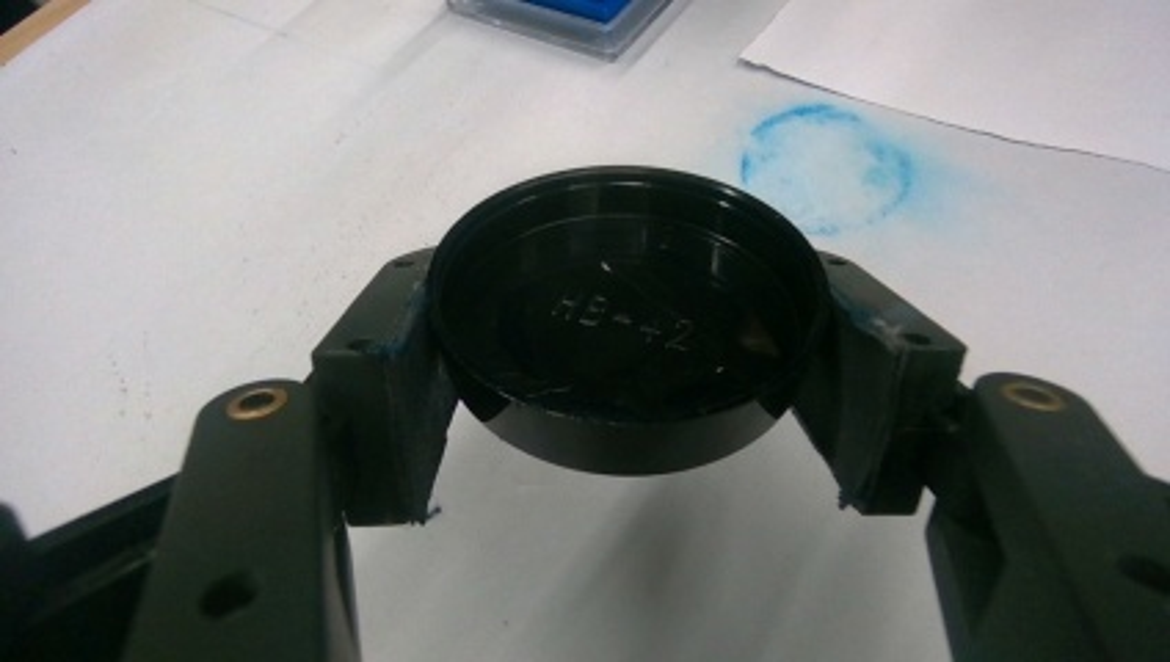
object width the round black plastic cap @ <627, 288> (millimetres): 59
the round black plastic cap @ <627, 288> observed depth (millimetres): 107
